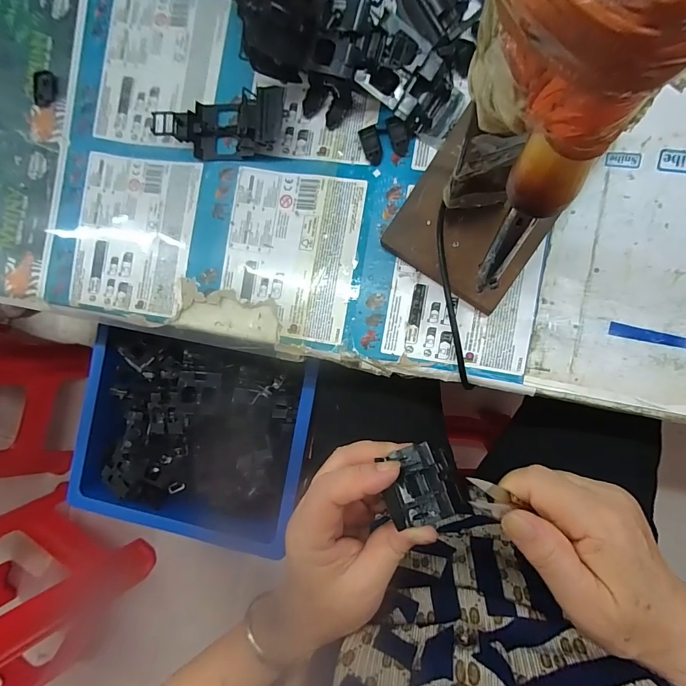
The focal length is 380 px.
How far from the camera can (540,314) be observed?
275mm

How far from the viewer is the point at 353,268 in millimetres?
308

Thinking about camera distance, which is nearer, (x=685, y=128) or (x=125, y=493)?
(x=685, y=128)

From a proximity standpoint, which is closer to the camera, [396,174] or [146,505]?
[396,174]

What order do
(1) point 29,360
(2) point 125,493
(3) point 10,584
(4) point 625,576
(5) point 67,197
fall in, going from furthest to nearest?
(3) point 10,584
(1) point 29,360
(2) point 125,493
(5) point 67,197
(4) point 625,576

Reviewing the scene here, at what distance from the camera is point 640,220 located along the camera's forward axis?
264 mm

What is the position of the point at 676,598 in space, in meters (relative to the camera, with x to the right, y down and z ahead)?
(0.170, 0.130, 0.178)

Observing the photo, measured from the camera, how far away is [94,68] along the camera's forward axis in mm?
366

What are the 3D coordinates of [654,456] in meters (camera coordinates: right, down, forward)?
(0.337, 0.123, 0.384)

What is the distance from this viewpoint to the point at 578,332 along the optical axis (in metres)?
0.268

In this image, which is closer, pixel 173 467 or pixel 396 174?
pixel 396 174

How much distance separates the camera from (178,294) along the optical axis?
1.098 ft

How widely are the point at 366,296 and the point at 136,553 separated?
46.66 inches

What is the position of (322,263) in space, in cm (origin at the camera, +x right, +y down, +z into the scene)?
(-1.6, -6.4, 31.2)

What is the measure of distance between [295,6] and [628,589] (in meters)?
0.407

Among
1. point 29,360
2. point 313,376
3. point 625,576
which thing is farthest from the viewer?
point 29,360

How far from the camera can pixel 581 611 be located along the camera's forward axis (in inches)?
6.78

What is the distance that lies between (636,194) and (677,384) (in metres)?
0.139

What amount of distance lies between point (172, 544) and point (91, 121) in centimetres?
113.4

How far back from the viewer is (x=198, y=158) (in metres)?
0.333

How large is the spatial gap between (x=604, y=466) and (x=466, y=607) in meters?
0.264

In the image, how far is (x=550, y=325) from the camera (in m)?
0.273

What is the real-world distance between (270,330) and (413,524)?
185 millimetres
